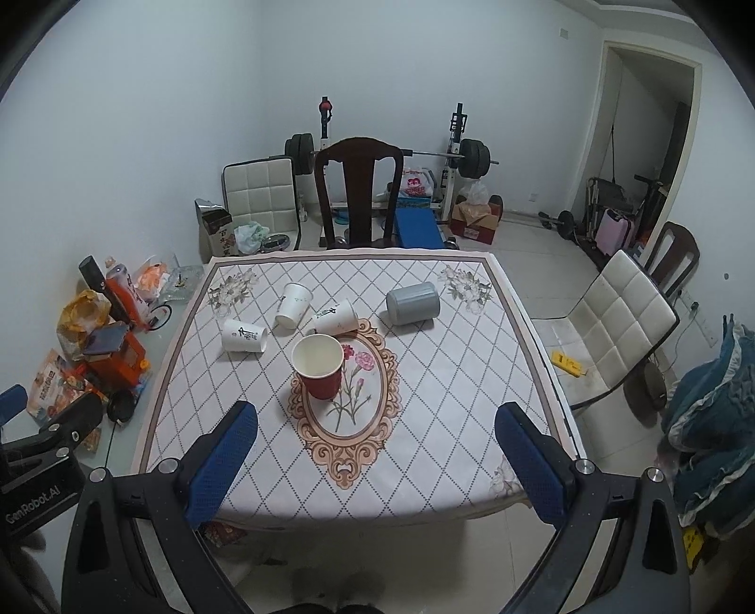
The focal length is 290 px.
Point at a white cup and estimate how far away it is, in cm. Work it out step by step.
Position in the image: (335, 318)
Endpoints: (313, 327), (356, 313)
Size in pixels = √((356 − 313)² + (327 − 313)²) = 45 px
Physical size ≈ 9.4 cm
Distance from the camera = focal length × physical size / size in pixels = 290 × 9.4 / 45 = 60.6 cm
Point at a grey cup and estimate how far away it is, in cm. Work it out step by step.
Position in the image: (414, 304)
Endpoints: (408, 286), (416, 323)
Size in pixels = √((416 − 408)² + (323 − 286)²) = 38 px
Physical size ≈ 8.4 cm
Distance from the camera = focal length × physical size / size in pixels = 290 × 8.4 / 38 = 64.1 cm
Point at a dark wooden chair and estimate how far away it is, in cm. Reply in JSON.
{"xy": [358, 188], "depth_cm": 129.1}
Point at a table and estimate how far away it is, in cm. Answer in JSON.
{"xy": [472, 293], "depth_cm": 74.9}
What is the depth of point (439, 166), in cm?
225.5
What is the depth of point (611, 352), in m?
0.858
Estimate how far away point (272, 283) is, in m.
0.755
